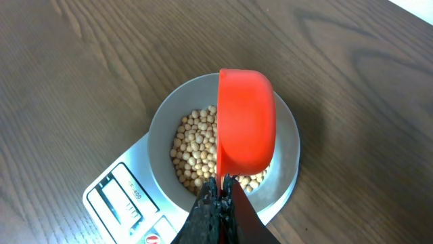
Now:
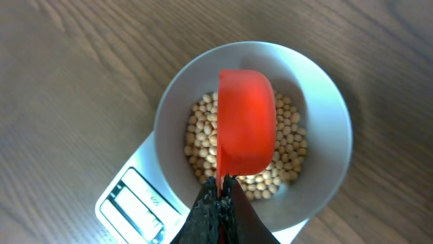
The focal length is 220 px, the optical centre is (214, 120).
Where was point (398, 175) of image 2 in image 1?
[343, 199]
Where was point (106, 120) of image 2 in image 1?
[105, 120]
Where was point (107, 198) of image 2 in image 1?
[95, 187]
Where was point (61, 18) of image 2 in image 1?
[80, 26]
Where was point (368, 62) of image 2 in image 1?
[331, 103]
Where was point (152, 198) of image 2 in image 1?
[136, 191]
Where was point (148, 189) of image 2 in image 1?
[133, 183]
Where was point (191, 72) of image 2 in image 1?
[185, 90]
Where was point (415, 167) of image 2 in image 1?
[357, 193]
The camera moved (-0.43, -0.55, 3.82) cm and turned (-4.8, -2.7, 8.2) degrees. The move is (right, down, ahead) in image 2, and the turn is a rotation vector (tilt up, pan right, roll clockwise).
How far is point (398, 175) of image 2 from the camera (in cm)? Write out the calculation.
Same point in image 1: (343, 199)
Lens distortion: small
Without the rotation = (343, 199) rotated by (4.8, 2.7, -8.2) degrees = (363, 161)
Parallax in x = 363 - 398 = -35 px
Pixels from centre = 363 - 214 = 149 px
Depth = (focal length * move right - pixels from centre * move ahead) / parallax = (220 * (-0.43) - 149 * 3.82) / (-35) = (-94.6 - 569.18) / (-35) = -663.78 / (-35) = 19.0 cm
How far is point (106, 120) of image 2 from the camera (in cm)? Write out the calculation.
Same point in image 1: (105, 120)
Lens distortion: small
Without the rotation = (105, 120) rotated by (4.8, 2.7, -8.2) degrees = (117, 116)
Parallax in x = 117 - 106 = 11 px
Pixels from centre = 117 - 214 = -97 px
Depth = (focal length * move right - pixels from centre * move ahead) / parallax = (220 * (-0.43) - (-97) * 3.82) / 11 = (-94.6 - (-370.54)) / 11 = 275.94 / 11 = 25.1 cm
